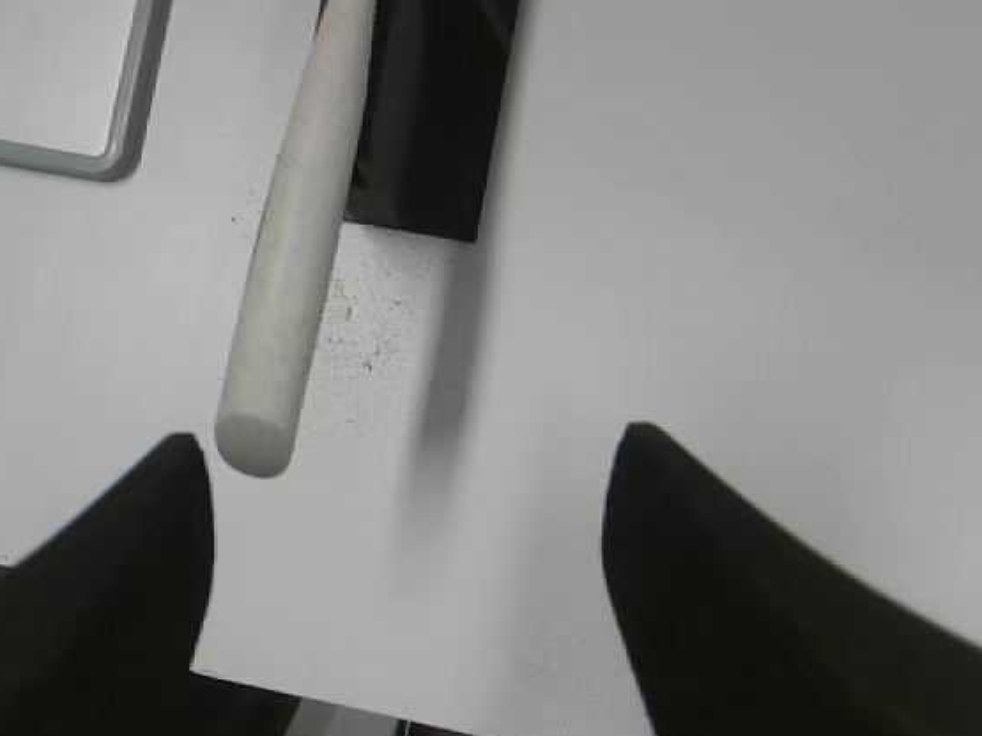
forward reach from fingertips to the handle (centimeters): 8.8
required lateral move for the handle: left
